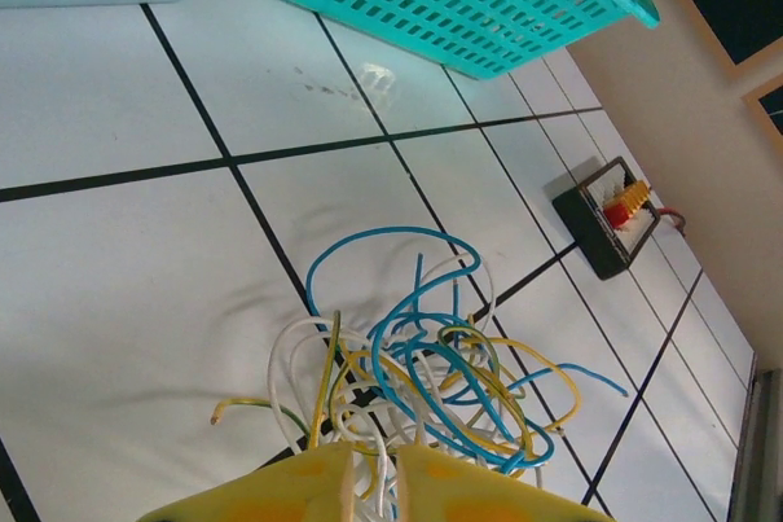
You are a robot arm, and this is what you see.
Operator: Seen in this image, does the gripper lie right or left of the teal basket at (479,21)?
Robot: left
Operator: Looking at this image, if the gripper moves 10 cm forward, will the fingertips travel beyond the teal basket at (479,21)? (yes/no)
Robot: no
